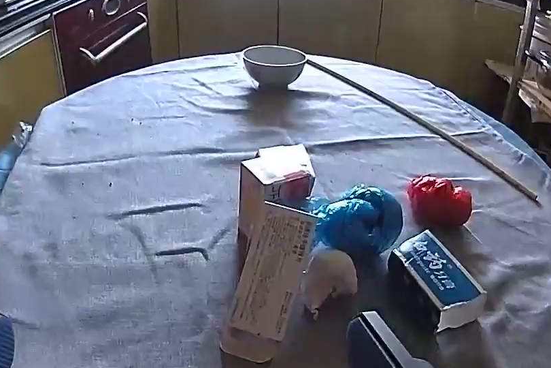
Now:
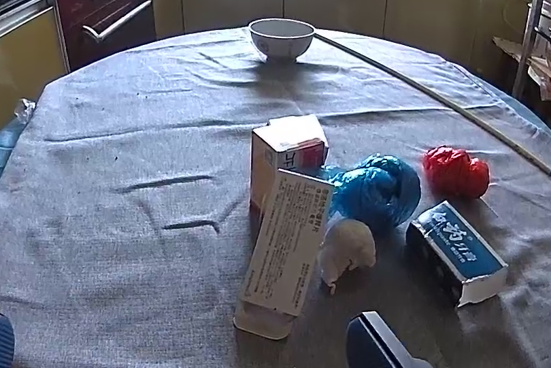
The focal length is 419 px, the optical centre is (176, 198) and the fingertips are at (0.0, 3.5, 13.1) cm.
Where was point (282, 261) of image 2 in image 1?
[267, 289]
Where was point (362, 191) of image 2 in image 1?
[345, 222]
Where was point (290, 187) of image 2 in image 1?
[275, 219]
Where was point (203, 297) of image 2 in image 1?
[192, 321]
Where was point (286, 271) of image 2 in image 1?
[270, 299]
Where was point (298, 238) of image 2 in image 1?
[282, 267]
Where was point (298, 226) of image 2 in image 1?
[282, 256]
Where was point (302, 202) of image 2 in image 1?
[286, 233]
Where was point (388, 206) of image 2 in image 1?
[370, 237]
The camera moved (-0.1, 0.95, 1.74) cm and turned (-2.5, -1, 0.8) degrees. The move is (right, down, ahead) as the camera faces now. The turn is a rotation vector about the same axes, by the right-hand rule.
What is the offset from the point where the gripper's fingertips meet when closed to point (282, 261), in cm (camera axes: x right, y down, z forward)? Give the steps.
Match in image 1: (267, 289)
Lens distortion: small
With the camera's turn undone = (267, 289) rotated by (2.5, 1, -0.8) degrees = (275, 269)
Disparity in y = 269 - 261 = 8 px, too small to triangulate
Estimated depth ≈ 29.2 cm
Right of the camera ≈ 7.7 cm
Down from the camera ≈ 4.5 cm
Offset = (right, down, depth) - fingertips = (7.7, 4.5, 29.2) - (0.0, 3.5, 13.1) = (7.7, 1.0, 16.1) cm
Between the fingers? no
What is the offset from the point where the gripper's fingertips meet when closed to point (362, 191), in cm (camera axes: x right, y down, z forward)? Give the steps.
Match in image 1: (345, 222)
Lens distortion: too large to triangulate
Estimated depth ≈ 30.6 cm
Right of the camera ≈ 14.7 cm
Down from the camera ≈ -0.6 cm
Offset = (right, down, depth) - fingertips = (14.7, -0.6, 30.6) - (0.0, 3.5, 13.1) = (14.7, -4.1, 17.5) cm
Between the fingers? no
